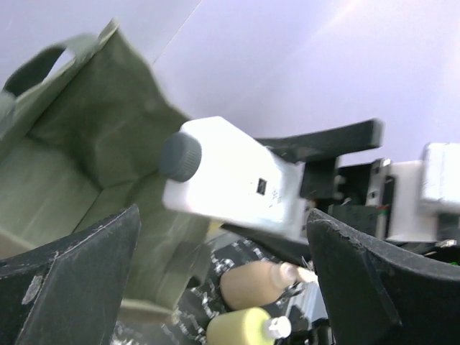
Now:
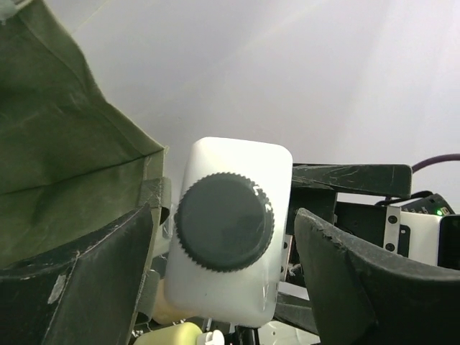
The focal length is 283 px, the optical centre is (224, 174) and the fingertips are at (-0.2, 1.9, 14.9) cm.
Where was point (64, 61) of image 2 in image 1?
[138, 75]
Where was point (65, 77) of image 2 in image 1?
[141, 88]
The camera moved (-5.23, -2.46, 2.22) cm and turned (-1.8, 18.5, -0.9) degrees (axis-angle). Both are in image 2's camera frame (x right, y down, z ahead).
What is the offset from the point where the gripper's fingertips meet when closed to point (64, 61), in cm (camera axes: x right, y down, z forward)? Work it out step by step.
In image 1: (138, 75)
Lens distortion: small
Without the rotation = (138, 75) rotated by (1.8, -18.5, 0.9) degrees = (23, 44)
Shift in x = 23 - 64 = -41 px
Pixels from centre = 23 - 224 = -201 px
Depth = (focal length × move right - pixels from centre × move ahead) / shift = (283 × (-5.23) - (-201) × 2.22) / (-41) = (-1480.09 - (-446.22)) / (-41) = -1033.87 / (-41) = 25.2 cm
Right of the camera ≈ -14.6 cm
Down from the camera ≈ -10.2 cm
From the fingertips = (right, down, depth) - fingertips = (-14.6, -10.2, 25.2) - (-0.2, 1.9, 14.9) = (-14.4, -12.1, 10.3) cm
Between the fingers? no
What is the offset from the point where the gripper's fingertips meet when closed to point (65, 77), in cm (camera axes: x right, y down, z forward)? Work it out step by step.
In image 1: (141, 88)
Lens distortion: small
Without the rotation = (141, 88) rotated by (1.8, -18.5, 0.9) degrees = (27, 60)
Shift in x = 27 - 65 = -38 px
Pixels from centre = 27 - 224 = -197 px
Depth = (focal length × move right - pixels from centre × move ahead) / shift = (283 × (-5.23) - (-197) × 2.22) / (-38) = (-1480.09 - (-437.34)) / (-38) = -1042.75 / (-38) = 27.4 cm
Right of the camera ≈ -15.6 cm
Down from the camera ≈ -9.6 cm
From the fingertips = (right, down, depth) - fingertips = (-15.6, -9.6, 27.4) - (-0.2, 1.9, 14.9) = (-15.4, -11.5, 12.5) cm
Between the fingers? no
